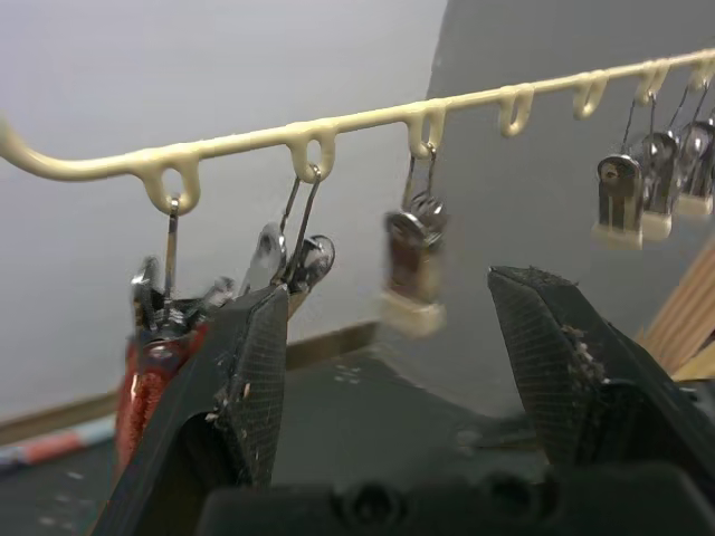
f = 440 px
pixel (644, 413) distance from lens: 6 cm.
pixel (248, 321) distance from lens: 8 cm.
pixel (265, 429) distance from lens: 8 cm.
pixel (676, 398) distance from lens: 6 cm.
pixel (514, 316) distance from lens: 9 cm.
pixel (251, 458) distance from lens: 7 cm.
